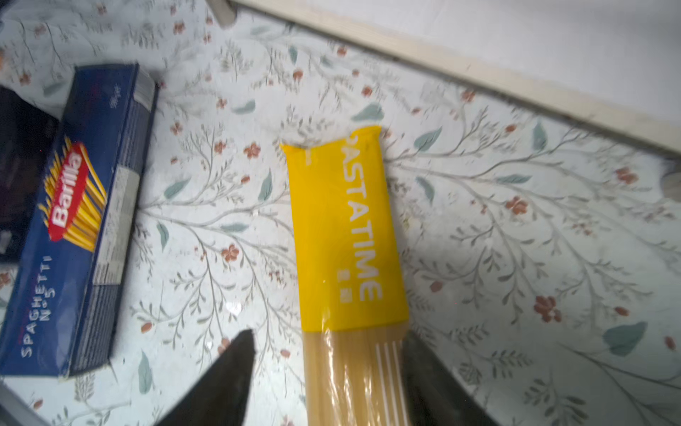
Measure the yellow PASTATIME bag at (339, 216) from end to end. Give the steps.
Real span ~ 14.0 cm
Edge pixels: (328, 143), (356, 328)
Span in pixels = sqrt((356 - 328)**2 + (328 - 143)**2) = 187 px
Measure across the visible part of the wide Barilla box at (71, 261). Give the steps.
Real span ~ 26.2 cm
Edge pixels: (48, 375), (112, 64)
Span in pixels = sqrt((112 - 48)**2 + (375 - 64)**2) = 318 px
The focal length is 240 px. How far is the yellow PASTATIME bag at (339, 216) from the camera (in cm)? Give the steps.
Distance = focal length * real span / span in pixels = 240 * 14.0 / 187 = 18.0 cm
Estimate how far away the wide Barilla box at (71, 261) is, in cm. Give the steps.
Distance = focal length * real span / span in pixels = 240 * 26.2 / 318 = 19.8 cm
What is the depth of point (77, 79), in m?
0.243
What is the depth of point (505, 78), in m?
0.164
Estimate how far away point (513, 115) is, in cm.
22.0
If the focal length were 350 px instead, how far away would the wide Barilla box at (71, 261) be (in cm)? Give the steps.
Distance = focal length * real span / span in pixels = 350 * 26.2 / 318 = 28.8 cm
